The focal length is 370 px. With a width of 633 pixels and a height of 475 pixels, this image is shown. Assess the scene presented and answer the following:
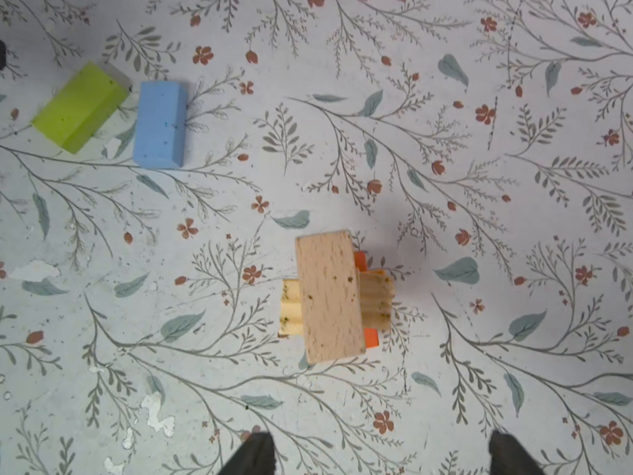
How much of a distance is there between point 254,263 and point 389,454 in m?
0.158

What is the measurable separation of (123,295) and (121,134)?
0.387 ft

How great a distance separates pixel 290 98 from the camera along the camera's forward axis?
31.1 centimetres

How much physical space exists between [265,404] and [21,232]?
21.3cm

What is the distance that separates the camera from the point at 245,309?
28.0 cm

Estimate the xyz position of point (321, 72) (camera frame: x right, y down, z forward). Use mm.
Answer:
(7, -127, 313)

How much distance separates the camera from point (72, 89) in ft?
1.035

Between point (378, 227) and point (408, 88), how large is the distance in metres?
0.115

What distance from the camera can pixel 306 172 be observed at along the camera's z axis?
0.296 m

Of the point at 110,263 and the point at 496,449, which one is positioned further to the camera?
the point at 110,263

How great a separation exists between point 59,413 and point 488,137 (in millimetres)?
360

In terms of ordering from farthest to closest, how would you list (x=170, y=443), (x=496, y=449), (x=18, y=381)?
1. (x=18, y=381)
2. (x=170, y=443)
3. (x=496, y=449)

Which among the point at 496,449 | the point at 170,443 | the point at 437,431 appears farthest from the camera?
the point at 170,443

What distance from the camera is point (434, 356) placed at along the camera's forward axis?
0.837ft

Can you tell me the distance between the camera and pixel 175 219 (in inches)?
11.83

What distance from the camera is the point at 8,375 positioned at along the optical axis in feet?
0.949

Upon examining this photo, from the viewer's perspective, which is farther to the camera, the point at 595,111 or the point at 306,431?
the point at 595,111

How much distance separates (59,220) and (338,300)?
0.235 metres

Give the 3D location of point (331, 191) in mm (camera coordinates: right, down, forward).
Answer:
(14, -33, 291)

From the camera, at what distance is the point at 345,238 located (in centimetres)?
19.2

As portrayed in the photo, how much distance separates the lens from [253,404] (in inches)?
10.43

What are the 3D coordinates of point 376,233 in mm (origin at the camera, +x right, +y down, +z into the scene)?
(47, -3, 279)

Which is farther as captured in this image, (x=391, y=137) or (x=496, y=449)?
(x=391, y=137)
